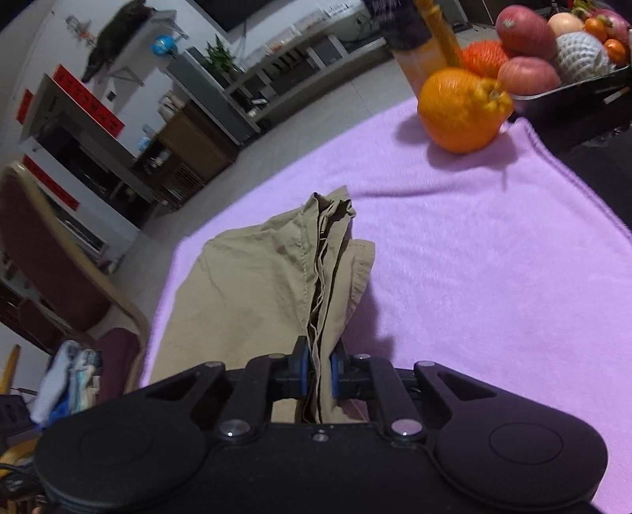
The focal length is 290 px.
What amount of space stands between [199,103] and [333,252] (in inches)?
92.86

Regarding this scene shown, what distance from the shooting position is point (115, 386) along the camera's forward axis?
438 mm

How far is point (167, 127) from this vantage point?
5.999ft

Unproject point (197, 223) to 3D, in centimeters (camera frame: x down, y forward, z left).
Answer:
(-35.4, 193.3, 88.4)

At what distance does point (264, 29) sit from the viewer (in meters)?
1.60

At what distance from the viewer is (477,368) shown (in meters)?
0.19

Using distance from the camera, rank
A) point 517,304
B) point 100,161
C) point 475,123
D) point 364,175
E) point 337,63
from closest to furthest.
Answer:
point 517,304, point 475,123, point 364,175, point 337,63, point 100,161

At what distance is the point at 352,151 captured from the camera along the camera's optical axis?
44.4 centimetres

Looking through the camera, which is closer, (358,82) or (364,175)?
(364,175)

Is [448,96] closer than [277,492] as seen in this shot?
No

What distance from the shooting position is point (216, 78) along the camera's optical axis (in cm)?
178.4

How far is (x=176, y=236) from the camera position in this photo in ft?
6.89

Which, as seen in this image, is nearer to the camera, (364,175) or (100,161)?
(364,175)

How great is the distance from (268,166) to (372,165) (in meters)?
1.45

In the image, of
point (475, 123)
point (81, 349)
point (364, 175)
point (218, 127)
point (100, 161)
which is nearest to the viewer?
point (475, 123)

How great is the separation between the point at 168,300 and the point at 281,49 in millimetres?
1931

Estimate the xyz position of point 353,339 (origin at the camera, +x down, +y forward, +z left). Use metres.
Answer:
(0.061, 0.266, -0.029)

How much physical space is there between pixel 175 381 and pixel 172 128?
2.38 metres

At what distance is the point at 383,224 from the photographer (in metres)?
0.32

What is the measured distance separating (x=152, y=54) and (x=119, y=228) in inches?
84.88

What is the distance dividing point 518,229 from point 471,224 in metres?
0.05

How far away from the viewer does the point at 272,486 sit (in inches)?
1.62

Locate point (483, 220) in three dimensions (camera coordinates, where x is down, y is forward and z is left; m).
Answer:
(-0.050, 0.247, -0.153)
